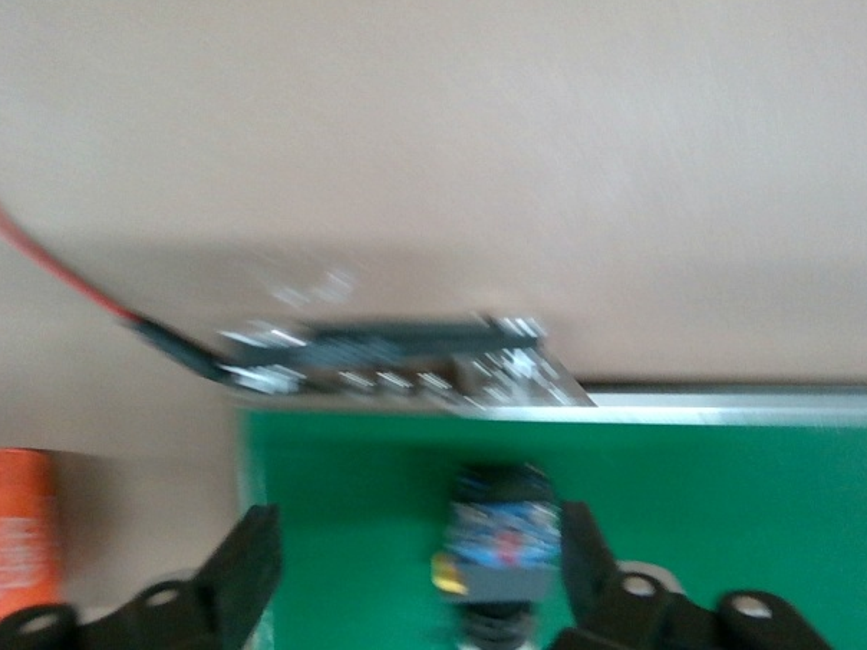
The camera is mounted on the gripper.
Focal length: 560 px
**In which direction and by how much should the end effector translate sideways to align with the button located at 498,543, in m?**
right by 0.025 m

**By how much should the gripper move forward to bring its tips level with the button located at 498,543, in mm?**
25 mm

